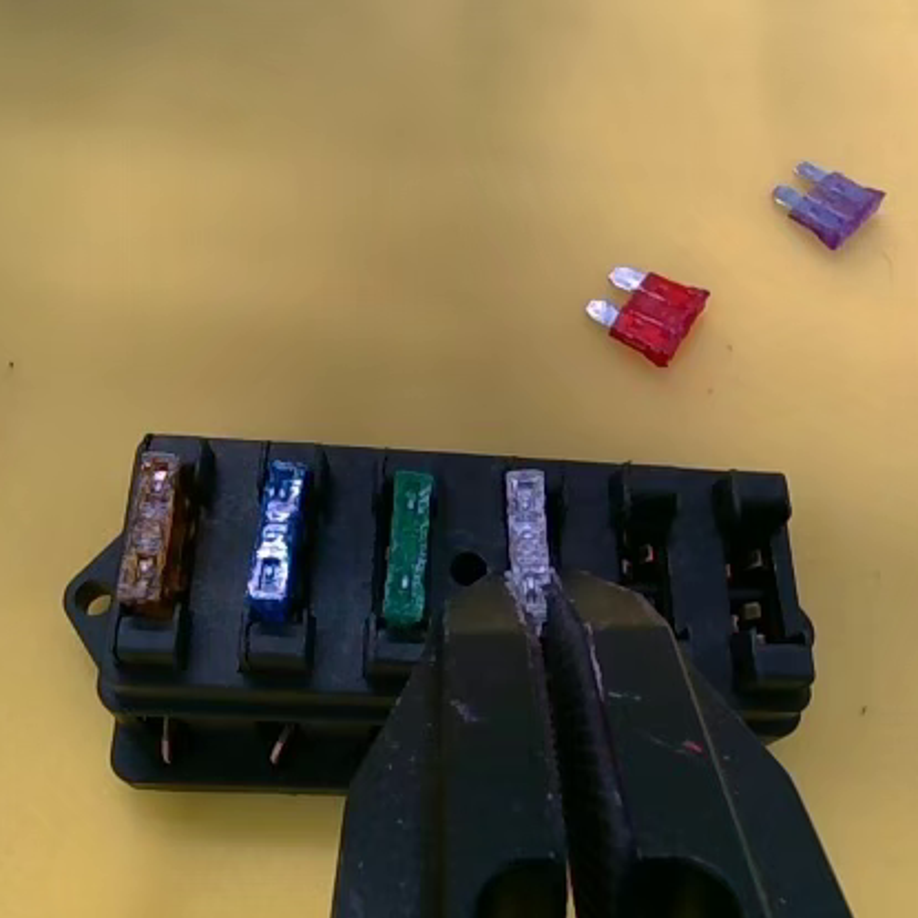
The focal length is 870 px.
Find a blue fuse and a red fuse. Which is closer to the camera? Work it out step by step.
Blue fuse: at (275, 574), depth ≈ 10.7 cm
Red fuse: at (660, 313), depth ≈ 15.4 cm
Compare the depths: 10.7 < 15.4
Closer: blue fuse
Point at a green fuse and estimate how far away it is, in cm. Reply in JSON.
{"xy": [403, 600], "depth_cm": 10.9}
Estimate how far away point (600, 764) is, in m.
0.066
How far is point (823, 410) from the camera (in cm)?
15.2
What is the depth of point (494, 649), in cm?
7.6
